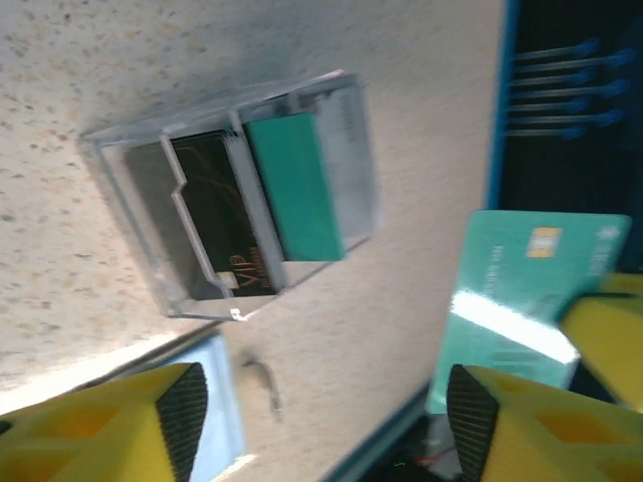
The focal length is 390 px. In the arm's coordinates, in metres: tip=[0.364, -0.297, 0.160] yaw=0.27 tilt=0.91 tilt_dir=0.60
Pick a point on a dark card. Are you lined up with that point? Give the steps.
Dark card: at (216, 216)
Where the gripper would land if it went straight down: (89, 268)
Error right in the image: about 0.046 m
Error up in the image: about 0.025 m
Image right, in the arm's axes = (cos(yaw), sin(yaw)) = (cos(0.27), sin(0.27)) = (0.964, 0.267)
Image up, in the arm's axes = (-sin(yaw), cos(yaw)) = (-0.267, 0.964)
Move = error right * image right + error up * image up = 0.046 * (0.964, 0.267) + 0.025 * (-0.267, 0.964) = (0.038, 0.036) m
New position = tip + move = (0.364, -0.297) + (0.038, 0.036) = (0.402, -0.261) m
Distance to move = sqrt(0.038^2 + 0.036^2) = 0.052 m
Lined up (within 0.02 m)? 0.052 >= 0.02, so no
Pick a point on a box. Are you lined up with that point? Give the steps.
Box: at (241, 201)
Where the gripper would land if it went straight down: (89, 268)
Error right in the image: about 0.050 m
Error up in the image: about 0.032 m
Image right, in the arm's axes = (cos(yaw), sin(yaw)) = (cos(0.27), sin(0.27)) = (0.964, 0.267)
Image up, in the arm's axes = (-sin(yaw), cos(yaw)) = (-0.267, 0.964)
Move = error right * image right + error up * image up = 0.050 * (0.964, 0.267) + 0.032 * (-0.267, 0.964) = (0.040, 0.044) m
New position = tip + move = (0.364, -0.297) + (0.040, 0.044) = (0.404, -0.253) m
Distance to move = sqrt(0.040^2 + 0.044^2) = 0.059 m
Lined up (within 0.02 m)? 0.059 >= 0.02, so no
